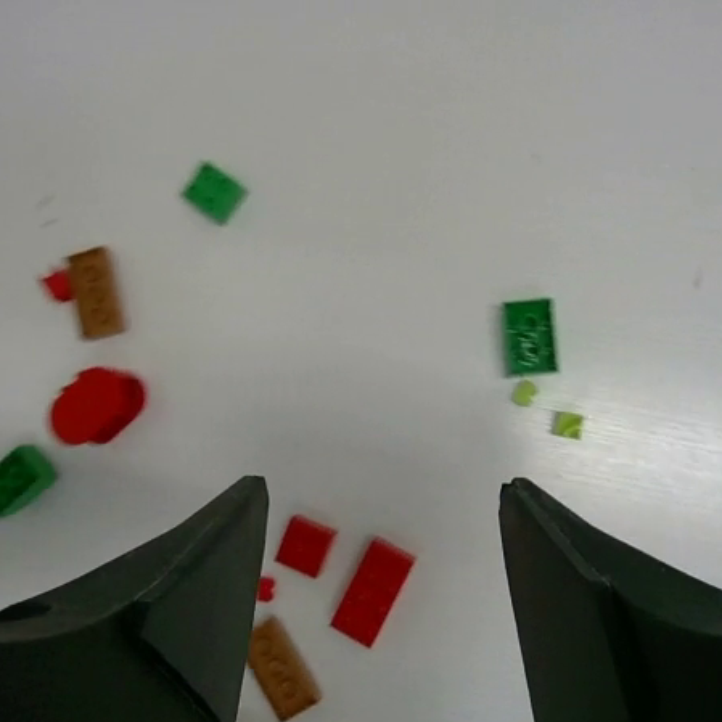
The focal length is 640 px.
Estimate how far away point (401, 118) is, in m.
0.437
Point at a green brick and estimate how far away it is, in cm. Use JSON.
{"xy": [23, 473], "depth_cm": 44.6}
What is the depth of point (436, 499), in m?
0.422
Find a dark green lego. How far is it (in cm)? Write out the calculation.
Position in the image: (213, 192)
Edges: (193, 179), (235, 207)
Apparent size = √((235 − 193)² + (207 − 179)²) = 50 px
Real size ≈ 3.5 cm
Distance = focal length × real size ÷ apparent size = 640 × 3.5 ÷ 50 = 44.8 cm
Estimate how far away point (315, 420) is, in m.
0.437
